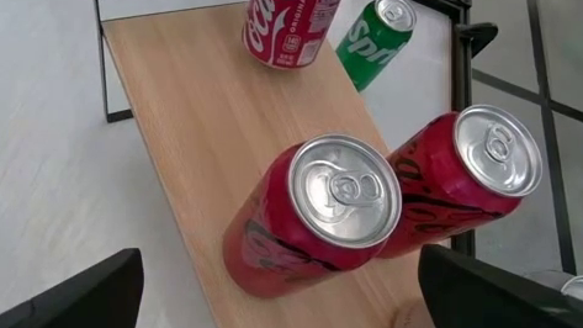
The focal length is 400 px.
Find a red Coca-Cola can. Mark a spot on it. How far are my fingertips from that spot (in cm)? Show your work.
Where the fingertips would meet: at (280, 271), depth: about 10.9 cm
Red Coca-Cola can: at (292, 6), depth: about 28.4 cm
Forward = object depth - fingertip depth = 28.4 - 10.9 = 17.5 cm
Right of the fingertips: about 2.6 cm
Down from the fingertips: about -15.8 cm
Straight-line distance = sqrt(forward^2 + right^2 + down^2) = sqrt(17.5^2 + 2.6^2 + (-15.8)^2) = 23.7 cm
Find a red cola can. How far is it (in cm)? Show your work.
Pixel: (312, 226)
Edge pixels: (284, 150), (330, 274)
Span in pixels = sqrt((330 - 284)^2 + (274 - 150)^2) = 132 px
True span: about 5.8 cm
Distance from the camera = focal length * true span / span in pixels = 400 * 5.8 / 132 = 17.6 cm
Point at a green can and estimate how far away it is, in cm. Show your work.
Pixel: (377, 36)
Edge pixels: (355, 20), (393, 56)
Span in pixels = sqrt((393 - 355)^2 + (56 - 20)^2) = 52 px
True span: about 6.1 cm
Distance from the camera = focal length * true span / span in pixels = 400 * 6.1 / 52 = 46.9 cm
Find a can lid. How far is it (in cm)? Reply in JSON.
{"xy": [345, 191], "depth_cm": 17.4}
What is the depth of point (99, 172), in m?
0.434
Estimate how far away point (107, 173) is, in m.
0.436
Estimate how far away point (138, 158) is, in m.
0.451
